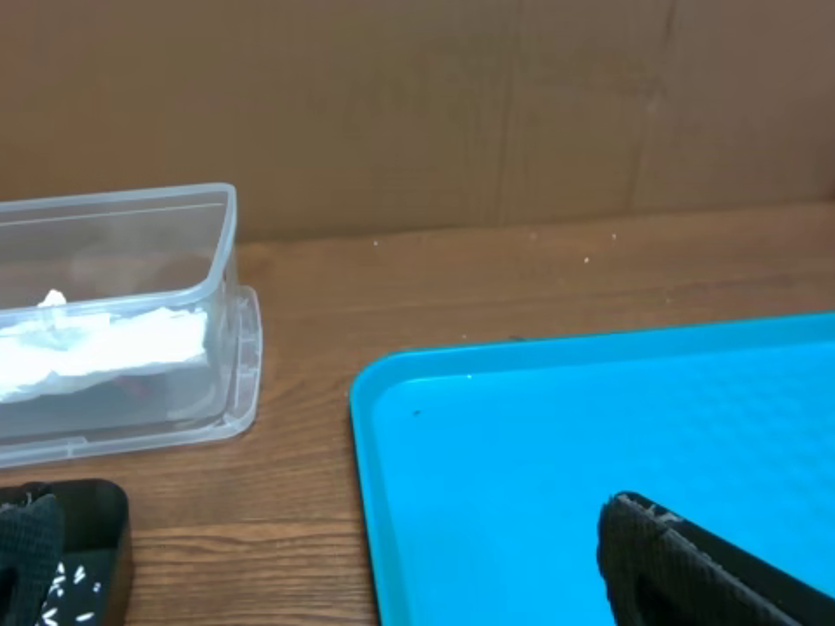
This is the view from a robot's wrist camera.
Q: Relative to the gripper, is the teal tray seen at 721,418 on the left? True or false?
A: false
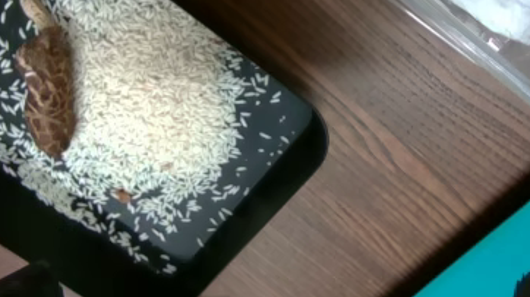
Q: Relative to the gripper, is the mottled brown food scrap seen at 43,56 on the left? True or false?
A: true
